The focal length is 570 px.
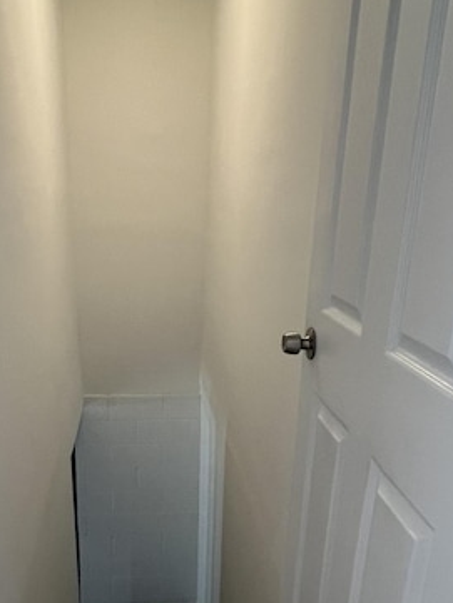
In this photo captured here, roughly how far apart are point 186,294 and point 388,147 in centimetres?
276

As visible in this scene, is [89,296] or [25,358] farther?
[89,296]

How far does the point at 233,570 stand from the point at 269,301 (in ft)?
5.17

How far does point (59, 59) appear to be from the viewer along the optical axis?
3.04m

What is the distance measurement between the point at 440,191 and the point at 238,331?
68.0 inches

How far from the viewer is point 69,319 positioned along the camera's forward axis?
3012mm

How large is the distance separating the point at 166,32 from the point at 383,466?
120 inches

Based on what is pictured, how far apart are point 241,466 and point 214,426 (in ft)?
2.67

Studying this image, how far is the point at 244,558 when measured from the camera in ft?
7.92

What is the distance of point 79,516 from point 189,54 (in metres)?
2.99

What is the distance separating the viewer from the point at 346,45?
117cm

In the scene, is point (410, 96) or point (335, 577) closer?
point (410, 96)

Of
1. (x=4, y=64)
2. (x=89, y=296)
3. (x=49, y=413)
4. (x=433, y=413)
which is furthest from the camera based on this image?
(x=89, y=296)

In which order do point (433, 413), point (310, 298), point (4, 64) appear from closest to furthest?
point (433, 413), point (310, 298), point (4, 64)

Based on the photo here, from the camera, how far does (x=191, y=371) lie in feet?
12.5

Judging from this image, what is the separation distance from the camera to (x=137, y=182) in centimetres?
348

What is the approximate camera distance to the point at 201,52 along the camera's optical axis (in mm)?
3416

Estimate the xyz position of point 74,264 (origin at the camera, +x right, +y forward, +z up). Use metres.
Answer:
(-0.93, 3.40, 0.19)

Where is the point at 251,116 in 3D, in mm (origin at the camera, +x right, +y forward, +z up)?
(70, 2286, 654)

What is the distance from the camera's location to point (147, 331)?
12.0ft

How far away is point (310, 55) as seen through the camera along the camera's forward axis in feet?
5.17

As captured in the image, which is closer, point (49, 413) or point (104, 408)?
point (49, 413)

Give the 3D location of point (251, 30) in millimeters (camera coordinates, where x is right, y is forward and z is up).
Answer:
(66, 2323, 958)
